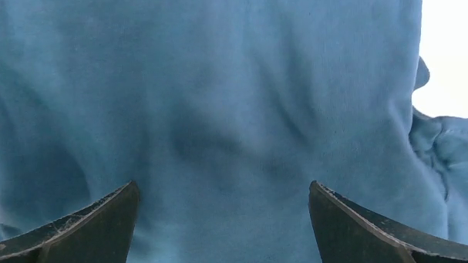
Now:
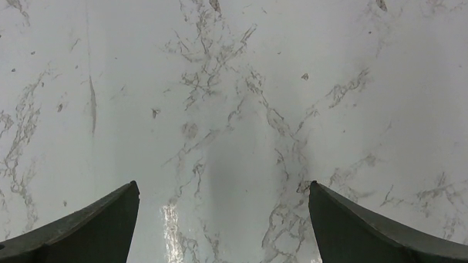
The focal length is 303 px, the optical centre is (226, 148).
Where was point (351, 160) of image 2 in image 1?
hidden
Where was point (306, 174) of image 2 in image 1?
hidden
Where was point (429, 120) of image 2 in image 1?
out of view
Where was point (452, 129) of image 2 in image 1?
out of view
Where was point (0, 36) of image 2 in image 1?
out of view
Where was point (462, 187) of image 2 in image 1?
out of view
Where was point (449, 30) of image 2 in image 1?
out of view
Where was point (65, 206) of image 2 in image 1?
out of view
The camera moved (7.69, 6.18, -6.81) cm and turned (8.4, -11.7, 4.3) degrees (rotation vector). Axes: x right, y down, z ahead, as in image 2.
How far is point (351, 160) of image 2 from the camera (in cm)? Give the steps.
In image 1: hidden, so can't triangulate
Depth by eye ≈ 21.5 cm
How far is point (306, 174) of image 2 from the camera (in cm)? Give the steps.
In image 1: hidden, so can't triangulate
Depth by eye ≈ 21.8 cm
